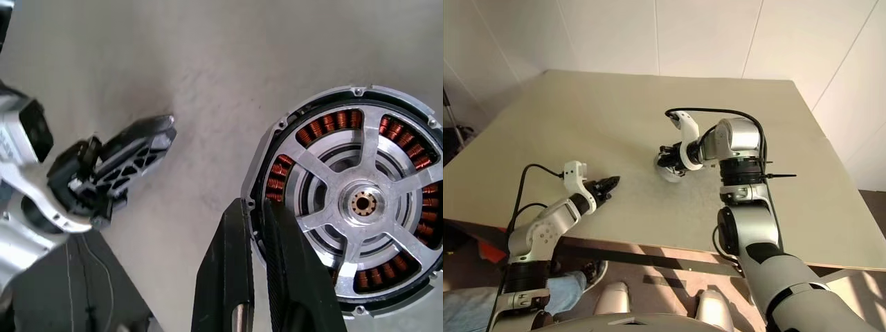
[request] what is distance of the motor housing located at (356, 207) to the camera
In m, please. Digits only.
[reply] 0.09
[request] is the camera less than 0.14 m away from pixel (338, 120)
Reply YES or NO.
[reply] YES
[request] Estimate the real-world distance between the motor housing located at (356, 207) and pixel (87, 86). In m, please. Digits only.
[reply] 0.30
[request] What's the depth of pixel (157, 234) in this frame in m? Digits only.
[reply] 0.23
